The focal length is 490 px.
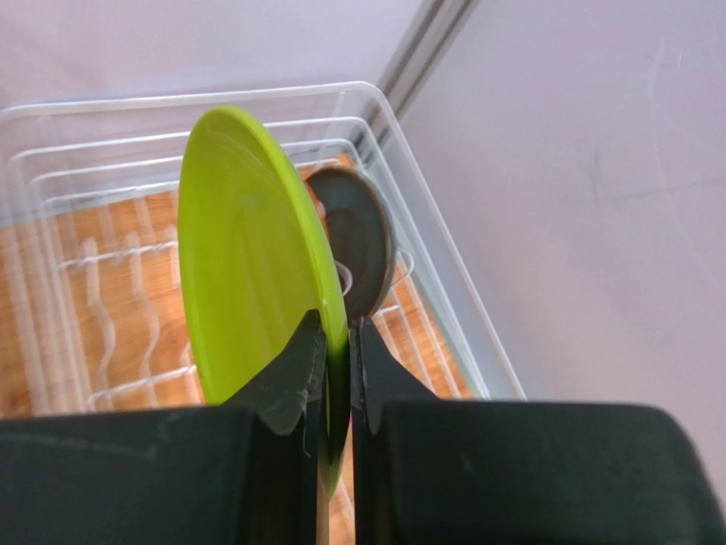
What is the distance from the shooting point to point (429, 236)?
1.797 ft

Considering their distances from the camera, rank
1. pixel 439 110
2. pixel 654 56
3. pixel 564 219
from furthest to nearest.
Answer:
pixel 439 110, pixel 564 219, pixel 654 56

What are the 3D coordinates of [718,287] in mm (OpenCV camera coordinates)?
(234, 10, 328)

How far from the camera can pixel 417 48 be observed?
1.530 feet

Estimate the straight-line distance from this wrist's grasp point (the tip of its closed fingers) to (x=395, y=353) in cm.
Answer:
34.0

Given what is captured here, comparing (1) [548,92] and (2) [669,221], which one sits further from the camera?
(1) [548,92]

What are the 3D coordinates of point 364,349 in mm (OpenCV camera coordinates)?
(0, 17, 110)

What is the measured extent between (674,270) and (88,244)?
0.465 m

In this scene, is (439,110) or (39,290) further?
(439,110)

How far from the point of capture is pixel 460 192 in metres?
0.500

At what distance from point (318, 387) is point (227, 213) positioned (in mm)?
136

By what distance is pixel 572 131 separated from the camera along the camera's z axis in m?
0.383

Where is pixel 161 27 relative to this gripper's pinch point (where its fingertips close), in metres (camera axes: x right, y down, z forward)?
(-0.135, -0.189, 0.185)

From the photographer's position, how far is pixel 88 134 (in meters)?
0.383

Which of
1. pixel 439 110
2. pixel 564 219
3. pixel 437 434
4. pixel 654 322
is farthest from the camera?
pixel 439 110

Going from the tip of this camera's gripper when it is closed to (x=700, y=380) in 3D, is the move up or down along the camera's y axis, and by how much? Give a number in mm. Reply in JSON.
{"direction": "down", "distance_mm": 60}

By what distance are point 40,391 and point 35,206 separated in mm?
158

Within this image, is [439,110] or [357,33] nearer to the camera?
[357,33]

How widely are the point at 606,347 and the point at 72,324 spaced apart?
43.8 cm

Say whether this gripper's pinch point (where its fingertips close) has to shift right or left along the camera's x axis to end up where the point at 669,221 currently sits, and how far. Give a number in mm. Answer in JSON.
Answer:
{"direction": "right", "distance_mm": 218}

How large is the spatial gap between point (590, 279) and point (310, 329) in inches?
13.49

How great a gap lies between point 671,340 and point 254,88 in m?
0.390

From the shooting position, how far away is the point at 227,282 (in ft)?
0.721

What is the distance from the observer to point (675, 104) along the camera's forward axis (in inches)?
12.59

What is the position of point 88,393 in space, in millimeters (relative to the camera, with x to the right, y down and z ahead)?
(-216, 96, 372)

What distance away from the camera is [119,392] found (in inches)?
14.98

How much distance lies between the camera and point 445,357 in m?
0.499
